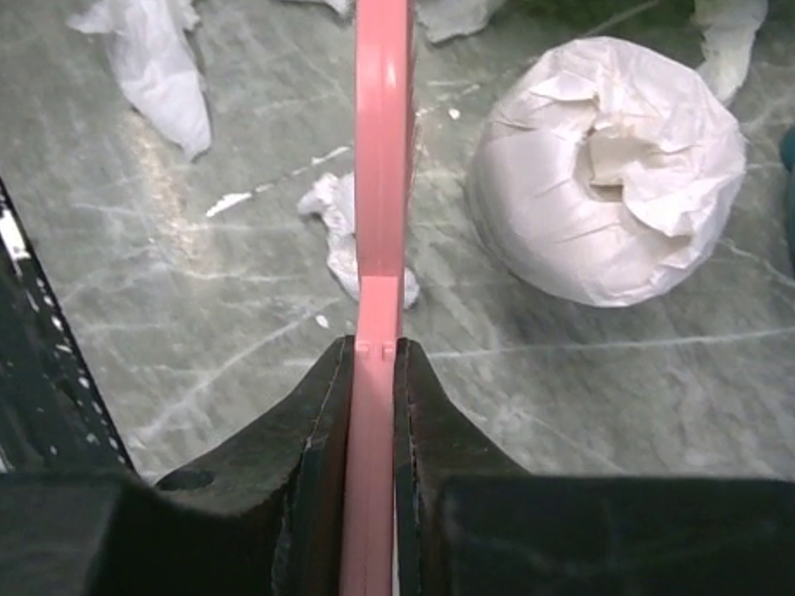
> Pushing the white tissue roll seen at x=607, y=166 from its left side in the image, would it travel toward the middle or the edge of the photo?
The edge
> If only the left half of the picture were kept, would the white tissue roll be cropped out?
Yes
